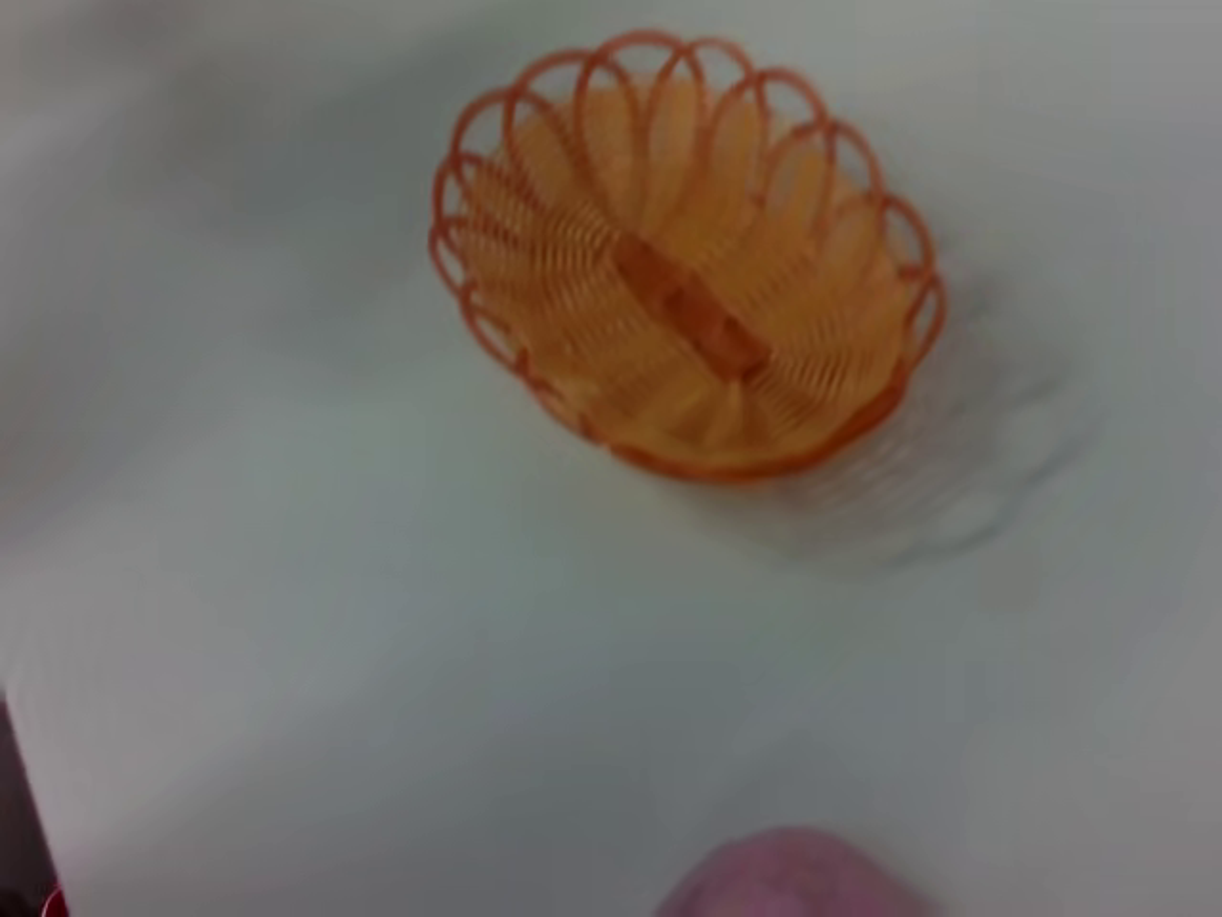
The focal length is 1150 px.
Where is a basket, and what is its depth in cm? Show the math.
Pixel: (688, 287)
Opposite edges: (538, 401), (827, 112)
Size in pixels = sqrt((827 - 538)**2 + (401 - 112)**2) = 409 px
Real size ~ 16.9 cm
Depth = focal length * real size / size in pixels = 1150 * 16.9 / 409 = 47.5 cm
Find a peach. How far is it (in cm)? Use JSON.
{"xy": [793, 877], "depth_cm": 33.5}
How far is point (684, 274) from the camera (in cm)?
45.1
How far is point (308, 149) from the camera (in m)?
0.512
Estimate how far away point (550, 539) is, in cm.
40.9
